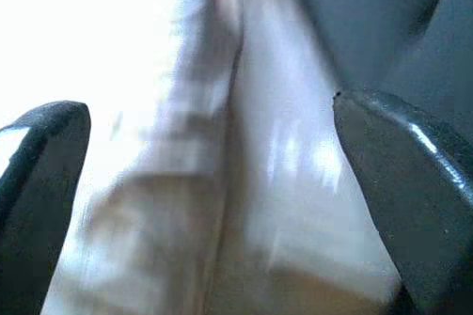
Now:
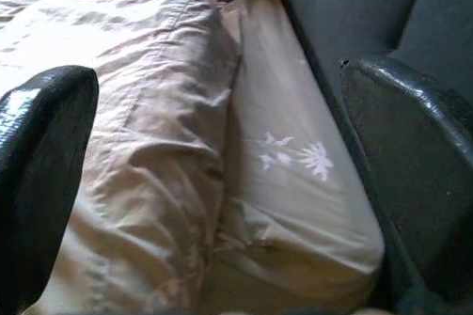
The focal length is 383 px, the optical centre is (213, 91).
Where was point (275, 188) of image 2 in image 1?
[279, 201]
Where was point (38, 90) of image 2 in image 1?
on the gripper
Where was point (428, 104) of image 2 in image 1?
on the gripper
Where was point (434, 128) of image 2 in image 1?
on the gripper
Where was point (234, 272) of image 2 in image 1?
[235, 301]
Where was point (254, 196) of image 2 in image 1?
[256, 211]
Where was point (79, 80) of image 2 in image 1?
on the gripper
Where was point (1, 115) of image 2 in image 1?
on the gripper
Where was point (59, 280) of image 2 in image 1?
out of view
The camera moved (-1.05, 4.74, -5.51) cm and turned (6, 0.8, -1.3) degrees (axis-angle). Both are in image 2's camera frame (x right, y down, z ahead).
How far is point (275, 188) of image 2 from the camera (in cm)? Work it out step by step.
In image 1: (279, 201)
Lens distortion: small
With the camera's turn undone = (279, 201) rotated by (-6, -0.8, 1.3) degrees = (273, 247)
Parallax in y = 247 - 188 = 59 px
Pixels from centre = 247 - 91 = 156 px
Depth = (focal length · move down - pixels from centre · move ahead) / parallax = (383 · 4.74 - 156 · (-5.51)) / 59 = (1815.42 - (-859.56)) / 59 = 2674.98 / 59 = 45.3 cm
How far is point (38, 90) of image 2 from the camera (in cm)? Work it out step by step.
In image 1: it moves with the camera, so can't triangulate
Depth by eye ≈ 7.3 cm
